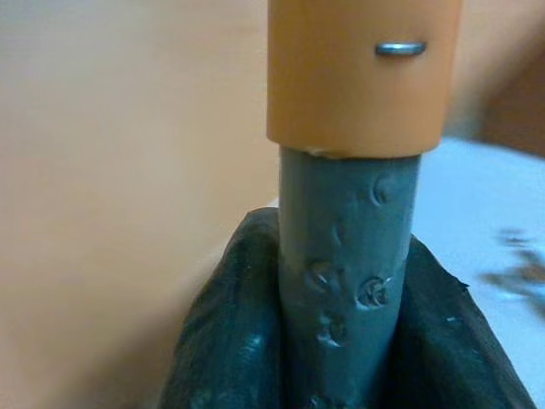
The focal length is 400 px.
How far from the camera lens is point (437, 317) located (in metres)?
0.059

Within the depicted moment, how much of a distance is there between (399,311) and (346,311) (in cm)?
1.0

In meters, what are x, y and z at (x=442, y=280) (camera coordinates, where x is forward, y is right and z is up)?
(0.065, 0.028, -0.013)

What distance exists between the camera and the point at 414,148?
0.052m

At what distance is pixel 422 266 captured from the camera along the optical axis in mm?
66

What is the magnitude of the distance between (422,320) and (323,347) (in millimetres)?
15

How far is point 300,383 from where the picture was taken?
2.56 inches

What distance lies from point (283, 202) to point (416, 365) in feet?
0.102

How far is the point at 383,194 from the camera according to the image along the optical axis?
0.052 meters

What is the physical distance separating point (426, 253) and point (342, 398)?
0.029 meters

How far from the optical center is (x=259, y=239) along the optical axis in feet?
0.233

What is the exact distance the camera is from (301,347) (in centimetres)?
6.2

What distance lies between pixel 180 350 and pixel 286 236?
0.074ft

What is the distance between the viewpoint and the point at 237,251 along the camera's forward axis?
71mm

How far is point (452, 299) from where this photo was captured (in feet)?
0.204

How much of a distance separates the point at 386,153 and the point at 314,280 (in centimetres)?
2.0

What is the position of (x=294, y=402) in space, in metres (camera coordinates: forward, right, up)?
(0.067, 0.004, -0.033)

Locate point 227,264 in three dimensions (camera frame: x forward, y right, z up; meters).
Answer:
(0.069, -0.008, -0.010)
